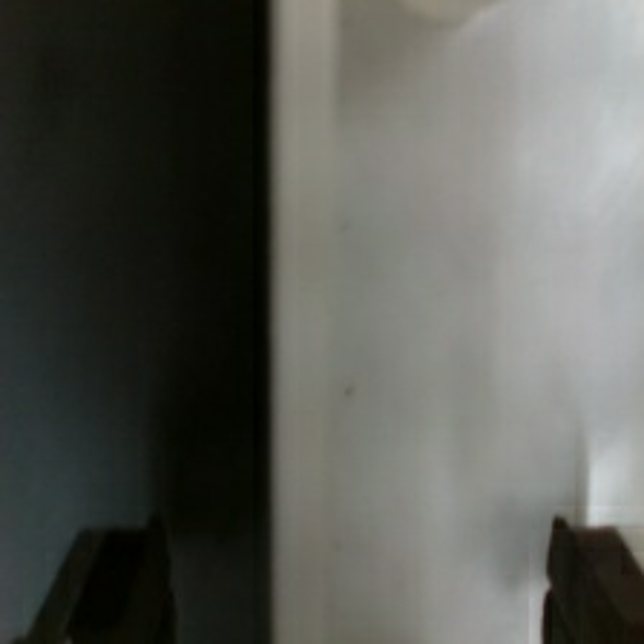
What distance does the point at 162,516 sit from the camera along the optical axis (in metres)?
0.091

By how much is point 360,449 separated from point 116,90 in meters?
0.057

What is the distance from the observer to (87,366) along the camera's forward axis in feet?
0.281

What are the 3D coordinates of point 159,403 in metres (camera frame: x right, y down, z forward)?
(-0.032, 0.009, 0.087)

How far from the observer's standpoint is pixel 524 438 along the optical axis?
0.090 metres

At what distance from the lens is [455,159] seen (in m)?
0.081

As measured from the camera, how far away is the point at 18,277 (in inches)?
3.26

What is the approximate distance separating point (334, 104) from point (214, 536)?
0.053 m

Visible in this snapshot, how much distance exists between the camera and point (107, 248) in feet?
0.270

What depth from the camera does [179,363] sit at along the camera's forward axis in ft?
0.282

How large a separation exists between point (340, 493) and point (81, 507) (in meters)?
0.051

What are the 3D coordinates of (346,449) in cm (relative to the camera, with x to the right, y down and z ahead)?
(0.4, 1.5, 8.9)

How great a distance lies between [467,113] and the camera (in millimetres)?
80

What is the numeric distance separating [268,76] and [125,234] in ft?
0.100

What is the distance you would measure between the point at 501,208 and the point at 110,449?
3.07 inches

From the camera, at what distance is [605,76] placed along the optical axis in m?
0.079

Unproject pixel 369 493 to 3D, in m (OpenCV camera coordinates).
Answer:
(0.009, 0.020, 0.091)

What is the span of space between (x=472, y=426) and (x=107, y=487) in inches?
2.83
